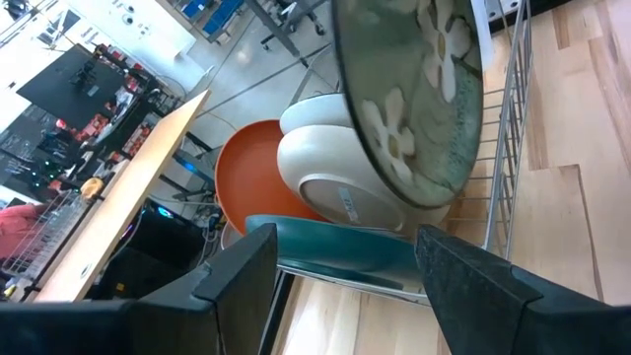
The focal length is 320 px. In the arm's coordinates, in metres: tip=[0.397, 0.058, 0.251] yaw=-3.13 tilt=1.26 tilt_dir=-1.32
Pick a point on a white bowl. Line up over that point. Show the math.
White bowl: at (320, 173)
Going straight down, the gripper lands: below the image
Error right in the image ≈ -0.065 m
Error up in the image ≈ 0.147 m
Image right, in the arm's axes = (cos(yaw), sin(yaw)) = (cos(-3.13), sin(-3.13)) = (-1.000, -0.012)
Image up, in the arm's axes = (-sin(yaw), cos(yaw)) = (0.012, -1.000)
Move = error right · image right + error up · image up = -0.065 · (-1.000, -0.012) + 0.147 · (0.012, -1.000) = (0.067, -0.146) m
New position = tip + move = (0.397, 0.058) + (0.067, -0.146) = (0.464, -0.088) m
Distance to move = √(0.067² + (-0.146)²) = 0.161 m
Lined up to begin with (within 0.02 m)? 0.161 ≥ 0.02, so no
